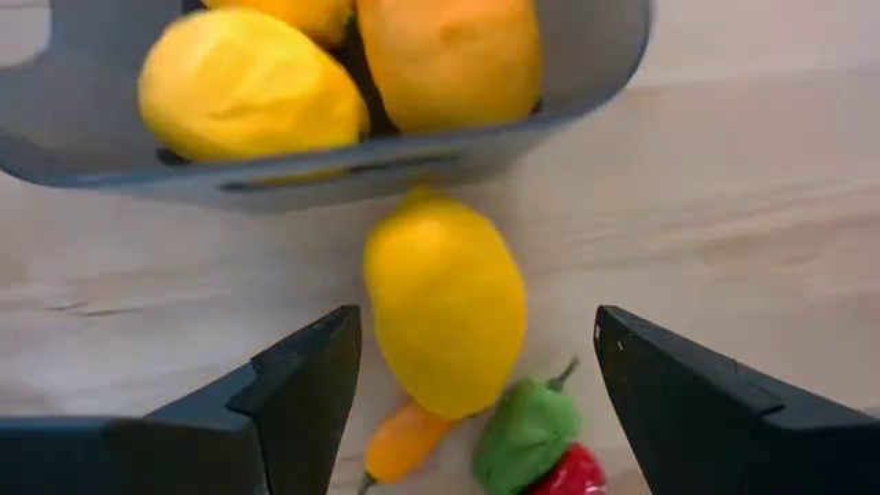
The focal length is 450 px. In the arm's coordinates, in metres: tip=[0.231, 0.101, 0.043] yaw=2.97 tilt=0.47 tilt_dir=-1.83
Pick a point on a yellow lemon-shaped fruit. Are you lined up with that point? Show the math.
Yellow lemon-shaped fruit: at (443, 319)
Spot straight below the gripper: (476, 325)
Gap right in the picture ~ -0.008 m
Gap up in the picture ~ 0.002 m
Picture right, in the arm's axes = (cos(yaw), sin(yaw)) = (cos(2.97), sin(2.97)) = (-0.985, 0.171)
Picture up, in the arm's axes = (-sin(yaw), cos(yaw)) = (-0.171, -0.985)
Move = gap right * picture right + gap up * picture up = -0.008 * (-0.985, 0.171) + 0.002 * (-0.171, -0.985) = (0.008, -0.003) m
Goal = tip + move = (0.231, 0.101) + (0.008, -0.003) = (0.239, 0.098) m
Distance to move = sqrt(0.008**2 + (-0.003)**2) = 0.009 m
Lined up (within 0.02 m)? 0.009 < 0.02, so yes
